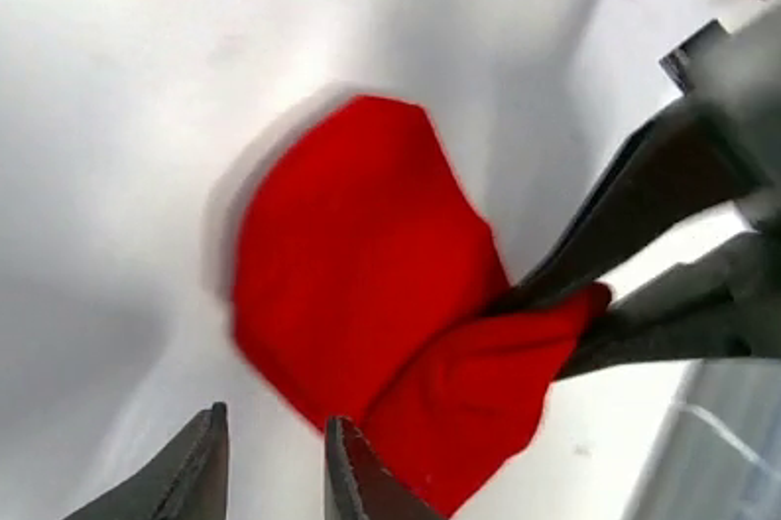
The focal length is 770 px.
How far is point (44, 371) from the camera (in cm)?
17.7
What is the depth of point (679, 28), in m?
0.290
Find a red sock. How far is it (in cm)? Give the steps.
Pixel: (368, 264)
Opposite edges: (269, 172), (533, 431)
Size in the image = √((533 - 269)² + (431 - 172)²) = 370 px
Actual size ≈ 10.4 cm
Depth = focal length × actual size / size in the image = 770 × 10.4 / 370 = 21.6 cm
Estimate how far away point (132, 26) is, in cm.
17.8
